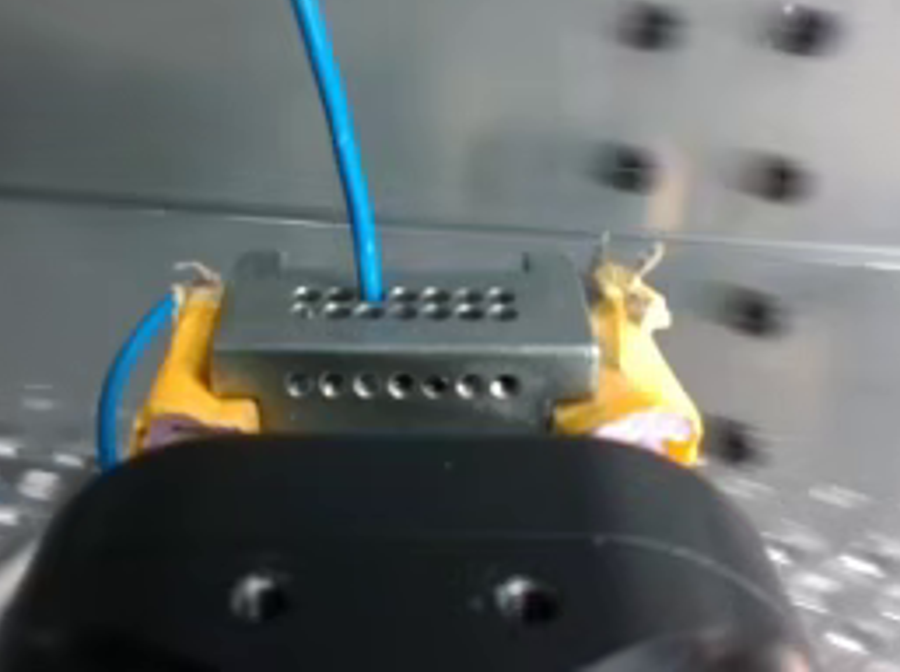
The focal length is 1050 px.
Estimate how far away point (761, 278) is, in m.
0.245
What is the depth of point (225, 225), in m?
0.274
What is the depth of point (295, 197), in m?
0.268
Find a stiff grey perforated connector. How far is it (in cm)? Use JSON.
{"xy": [457, 355], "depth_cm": 12.0}
